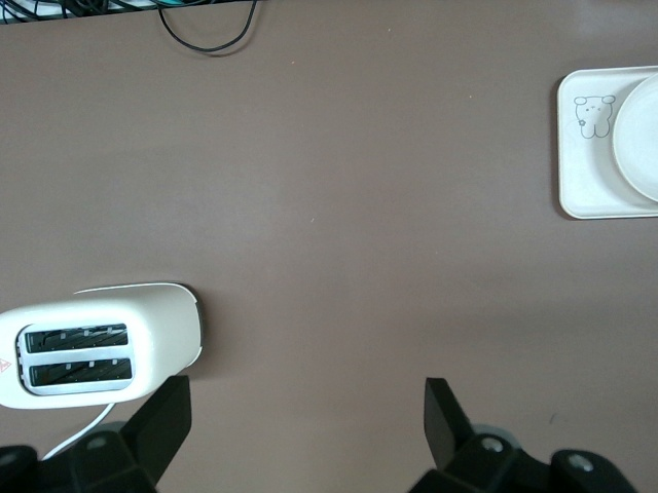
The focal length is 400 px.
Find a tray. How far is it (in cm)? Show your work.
Position in the image: (586, 175)
Edge pixels: (607, 69), (607, 217)
Size in the image = 217 − 69 = 148 px
Real size ≈ 22.1 cm
Distance from the camera = focal length × real size ÷ size in the image = 400 × 22.1 ÷ 148 = 59.7 cm
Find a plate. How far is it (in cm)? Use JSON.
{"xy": [640, 144], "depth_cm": 59.2}
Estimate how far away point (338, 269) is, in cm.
61.8
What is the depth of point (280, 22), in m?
0.611
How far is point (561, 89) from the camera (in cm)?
59.4
